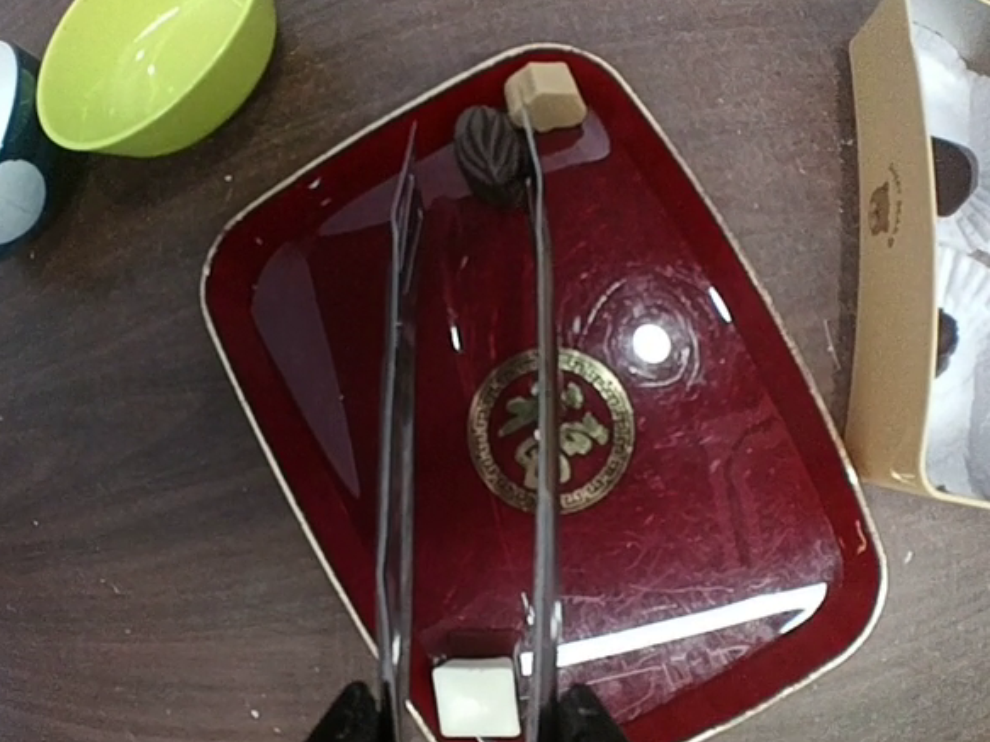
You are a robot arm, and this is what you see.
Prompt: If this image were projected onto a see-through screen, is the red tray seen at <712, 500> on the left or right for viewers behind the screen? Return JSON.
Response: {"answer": "left"}

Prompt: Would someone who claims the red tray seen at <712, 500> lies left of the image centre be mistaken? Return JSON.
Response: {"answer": "yes"}

